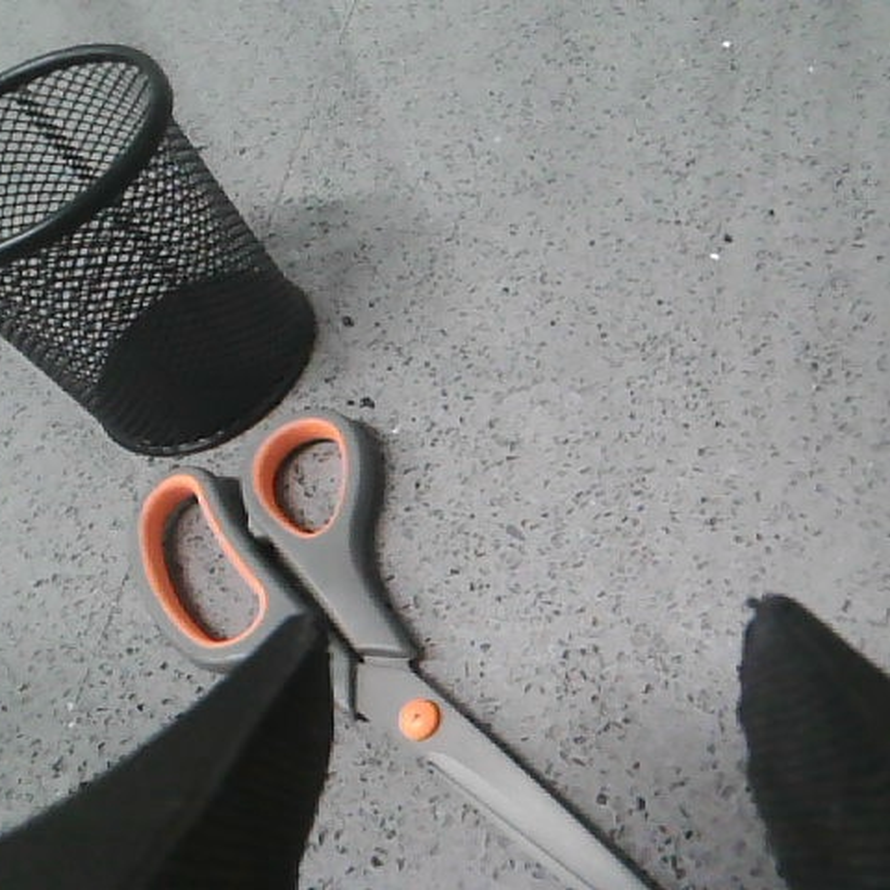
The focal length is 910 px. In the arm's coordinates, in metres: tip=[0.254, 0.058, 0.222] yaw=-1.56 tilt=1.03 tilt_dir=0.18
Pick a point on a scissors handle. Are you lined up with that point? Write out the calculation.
Scissors handle: pixel (221, 501)
Spot straight below the gripper: (691, 852)
Gap right in the image ≈ -0.125 m
Gap up in the image ≈ 0.105 m
Image right, in the arm's axes = (cos(yaw), sin(yaw)) = (cos(-1.56), sin(-1.56)) = (0.011, -1.000)
Image up, in the arm's axes = (-sin(yaw), cos(yaw)) = (1.000, 0.011)
Move = gap right * image right + gap up * image up = -0.125 * (0.011, -1.000) + 0.105 * (1.000, 0.011) = (0.104, 0.126) m
New position = tip + move = (0.254, 0.058) + (0.104, 0.126) = (0.358, 0.184) m
Length of the move = sqrt(0.104^2 + 0.126^2) = 0.163 m
Lined up (within 0.02 m)? 0.163 >= 0.02, so no
